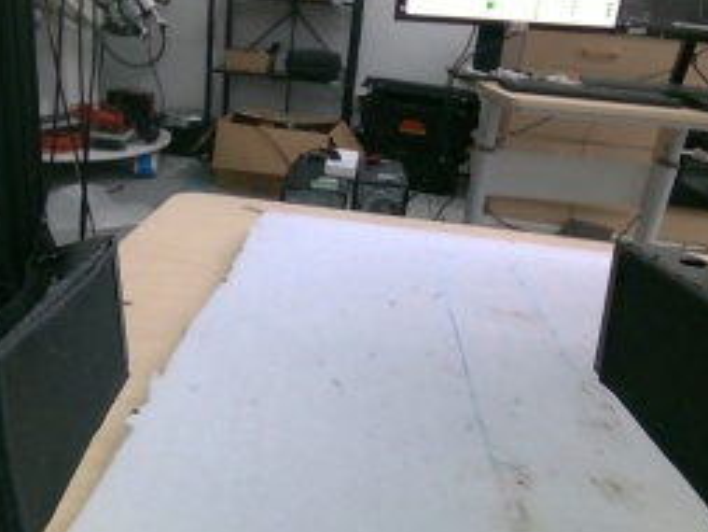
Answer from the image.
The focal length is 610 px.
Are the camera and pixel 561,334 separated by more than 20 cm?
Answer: yes
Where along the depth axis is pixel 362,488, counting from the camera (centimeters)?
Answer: 21.9 cm
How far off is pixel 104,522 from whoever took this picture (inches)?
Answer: 7.5 in
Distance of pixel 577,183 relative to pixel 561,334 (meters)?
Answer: 1.812 m
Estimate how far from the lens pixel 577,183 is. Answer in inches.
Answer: 79.9 in
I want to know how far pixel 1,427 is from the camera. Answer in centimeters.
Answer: 6.2 cm
